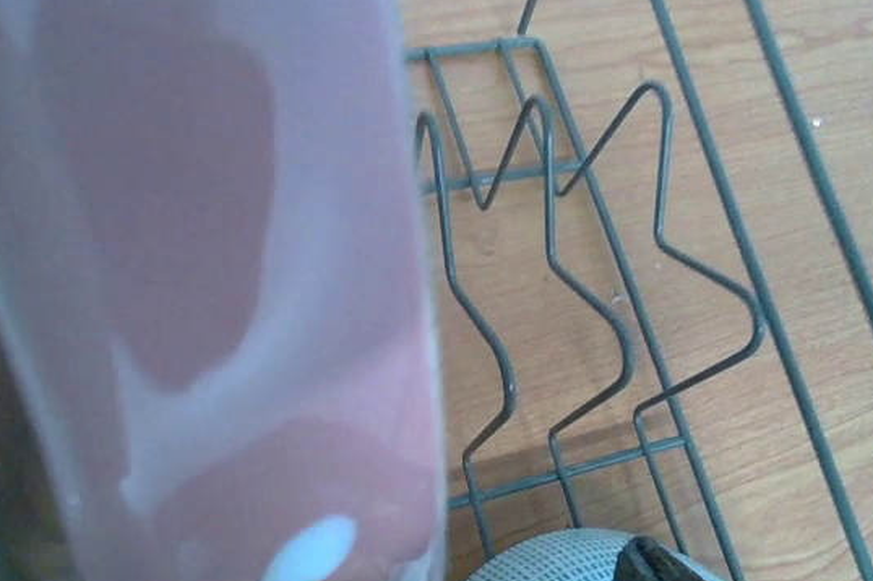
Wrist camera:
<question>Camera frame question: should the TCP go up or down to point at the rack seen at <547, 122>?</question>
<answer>Up</answer>
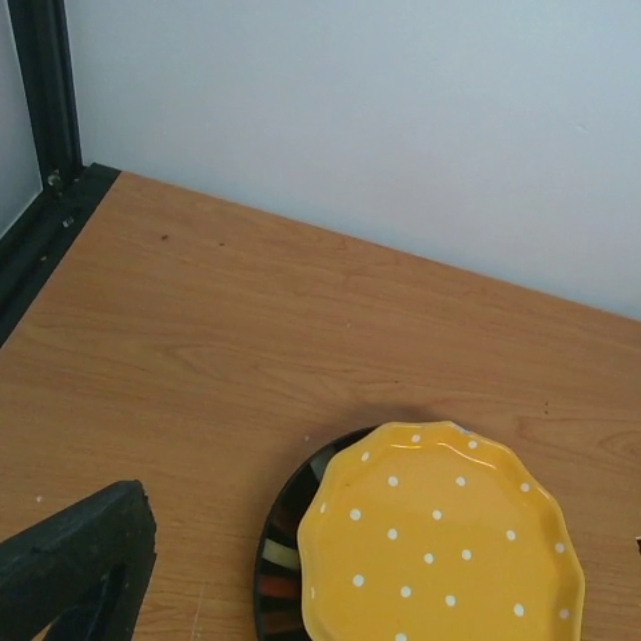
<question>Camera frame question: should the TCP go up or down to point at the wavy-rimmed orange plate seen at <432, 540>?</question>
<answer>Down</answer>
